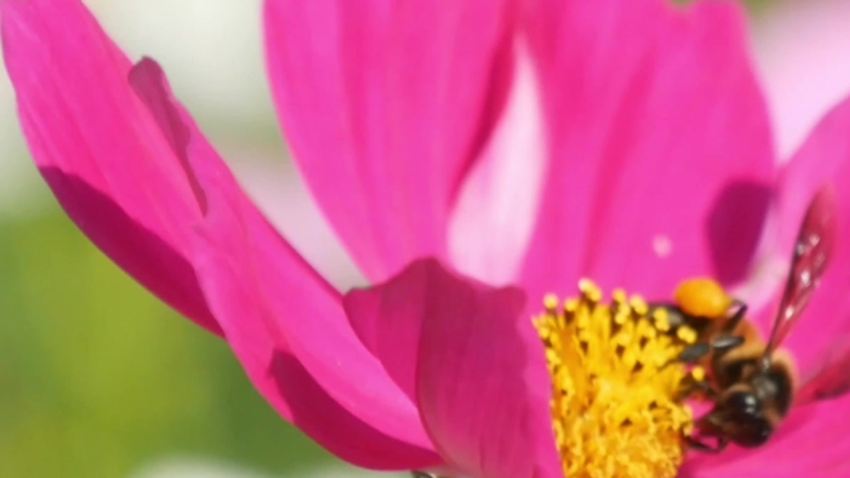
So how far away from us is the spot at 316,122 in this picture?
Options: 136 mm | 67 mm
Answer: 136 mm
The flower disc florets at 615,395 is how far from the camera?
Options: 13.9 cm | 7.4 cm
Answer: 13.9 cm
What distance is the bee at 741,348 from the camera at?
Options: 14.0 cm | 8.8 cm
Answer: 14.0 cm
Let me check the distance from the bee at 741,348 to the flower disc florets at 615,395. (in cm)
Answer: 0.8 cm
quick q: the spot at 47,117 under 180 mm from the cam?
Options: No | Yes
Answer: Yes
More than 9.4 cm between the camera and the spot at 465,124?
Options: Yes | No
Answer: Yes
